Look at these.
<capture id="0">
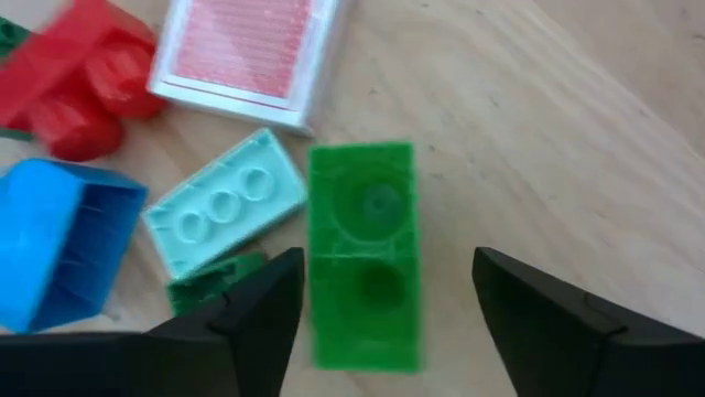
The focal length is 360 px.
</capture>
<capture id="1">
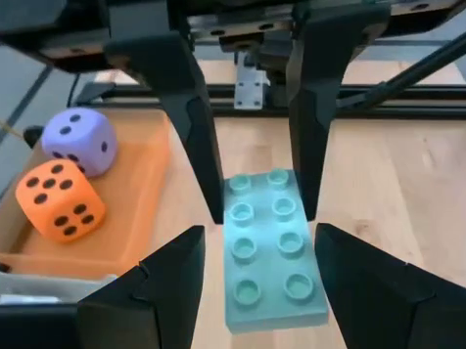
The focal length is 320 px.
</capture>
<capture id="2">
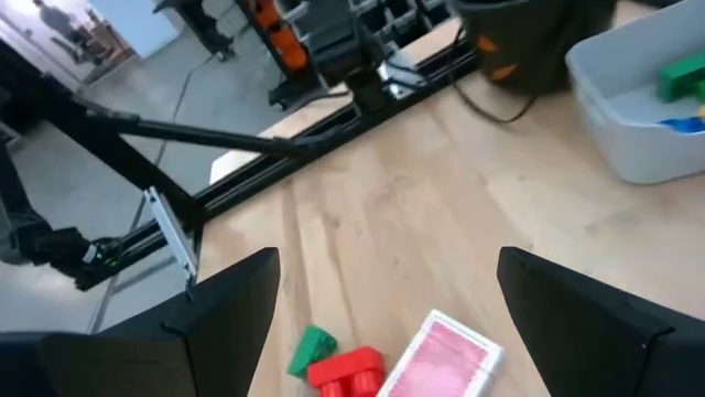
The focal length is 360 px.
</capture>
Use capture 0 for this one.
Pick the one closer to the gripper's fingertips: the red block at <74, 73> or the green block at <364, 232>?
green block
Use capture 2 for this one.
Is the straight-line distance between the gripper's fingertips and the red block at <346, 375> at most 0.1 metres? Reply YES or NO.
NO
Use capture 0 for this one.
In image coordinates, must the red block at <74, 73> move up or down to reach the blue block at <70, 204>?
down
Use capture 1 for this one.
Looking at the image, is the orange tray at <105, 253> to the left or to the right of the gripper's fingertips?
left
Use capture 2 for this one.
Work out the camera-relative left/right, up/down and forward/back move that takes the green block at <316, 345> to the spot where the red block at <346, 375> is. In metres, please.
0.029 to the right, 0.014 down, 0.030 back
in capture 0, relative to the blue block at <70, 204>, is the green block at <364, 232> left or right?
right
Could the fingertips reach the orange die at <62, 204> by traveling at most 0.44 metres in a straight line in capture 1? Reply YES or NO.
YES
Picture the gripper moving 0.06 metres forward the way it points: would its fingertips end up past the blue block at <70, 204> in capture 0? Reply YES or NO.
YES
